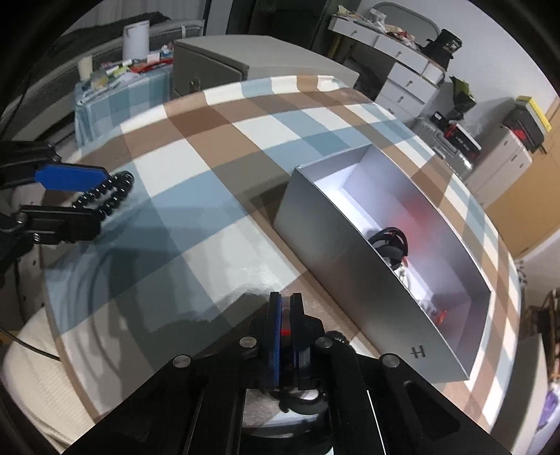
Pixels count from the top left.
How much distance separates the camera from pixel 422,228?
Roughly 16.6 cm.
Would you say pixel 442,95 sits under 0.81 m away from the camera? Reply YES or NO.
NO.
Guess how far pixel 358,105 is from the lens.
Roughly 38.0 cm.
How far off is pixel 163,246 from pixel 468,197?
Roughly 54.7 cm.
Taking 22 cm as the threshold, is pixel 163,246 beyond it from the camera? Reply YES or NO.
NO.
